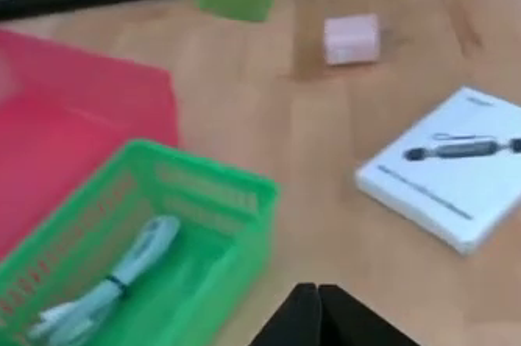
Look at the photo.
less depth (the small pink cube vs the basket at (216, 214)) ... basket
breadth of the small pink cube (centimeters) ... 4.3
